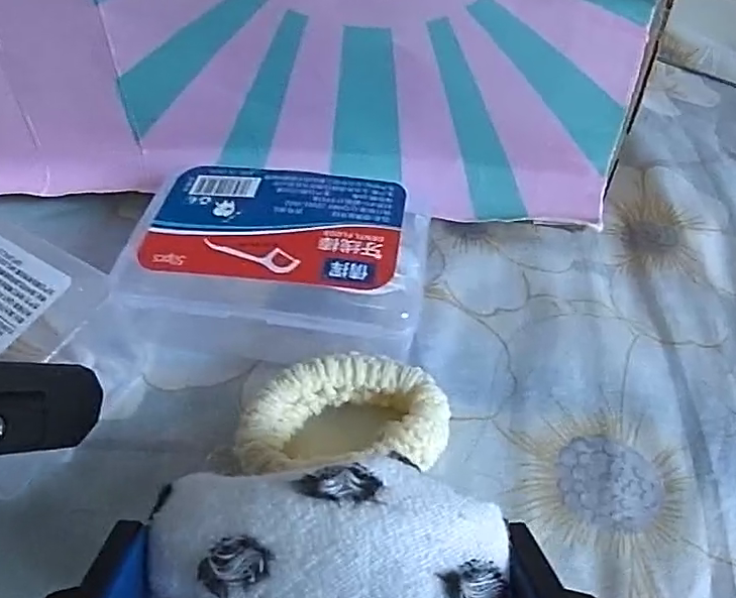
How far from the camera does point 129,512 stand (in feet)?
0.405

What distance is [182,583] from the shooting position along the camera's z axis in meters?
0.092

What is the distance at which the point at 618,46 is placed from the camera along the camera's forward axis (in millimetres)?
136

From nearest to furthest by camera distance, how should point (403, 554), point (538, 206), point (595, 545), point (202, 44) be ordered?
point (403, 554) < point (595, 545) < point (202, 44) < point (538, 206)

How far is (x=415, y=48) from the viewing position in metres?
0.145

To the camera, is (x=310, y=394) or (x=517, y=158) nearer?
(x=310, y=394)

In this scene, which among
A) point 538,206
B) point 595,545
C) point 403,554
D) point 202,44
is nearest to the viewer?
point 403,554

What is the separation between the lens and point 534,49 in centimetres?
14.1

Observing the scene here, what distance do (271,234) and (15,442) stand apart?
76 millimetres

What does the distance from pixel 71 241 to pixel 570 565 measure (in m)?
0.166

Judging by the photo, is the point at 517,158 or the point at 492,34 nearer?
the point at 492,34

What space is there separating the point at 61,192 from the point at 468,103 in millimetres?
130

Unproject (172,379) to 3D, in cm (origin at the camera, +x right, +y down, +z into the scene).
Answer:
(-4.8, 1.9, 14.6)

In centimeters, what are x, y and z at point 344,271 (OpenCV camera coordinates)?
(-0.5, -0.6, 14.0)

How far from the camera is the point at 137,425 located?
138 mm

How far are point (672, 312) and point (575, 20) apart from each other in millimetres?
86

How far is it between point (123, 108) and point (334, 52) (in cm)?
6.3

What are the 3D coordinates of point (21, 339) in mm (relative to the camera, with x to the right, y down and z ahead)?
(-76, 7, 122)

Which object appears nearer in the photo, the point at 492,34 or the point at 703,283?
the point at 492,34

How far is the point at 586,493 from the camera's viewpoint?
0.424 ft

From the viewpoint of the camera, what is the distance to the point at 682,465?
0.134m

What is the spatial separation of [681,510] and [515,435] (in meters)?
0.045

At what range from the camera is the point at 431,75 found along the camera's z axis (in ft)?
0.494
